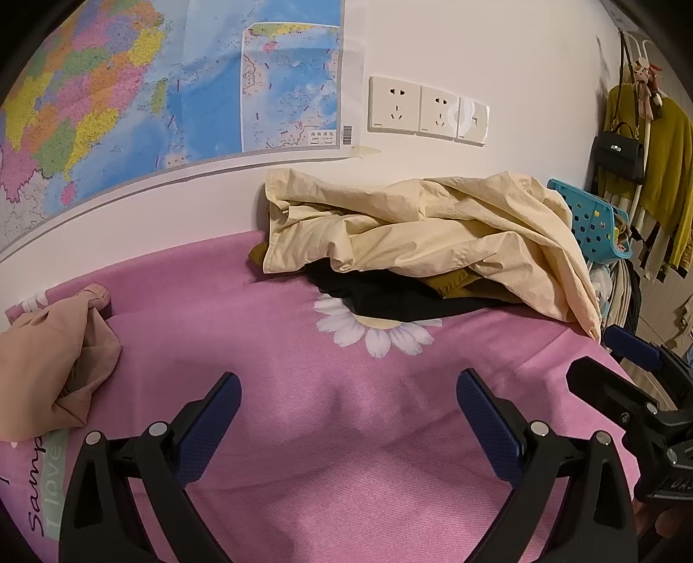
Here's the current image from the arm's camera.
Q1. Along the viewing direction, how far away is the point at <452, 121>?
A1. It's 36.3 centimetres away.

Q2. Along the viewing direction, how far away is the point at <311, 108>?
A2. It's 28.9 centimetres away.

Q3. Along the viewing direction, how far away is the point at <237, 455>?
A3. It's 16.1 centimetres away.

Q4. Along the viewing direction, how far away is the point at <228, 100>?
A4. It's 24.1 centimetres away.

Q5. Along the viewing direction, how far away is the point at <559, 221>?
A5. It's 23.5 centimetres away.

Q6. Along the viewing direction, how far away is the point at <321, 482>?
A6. It's 15.2 centimetres away.

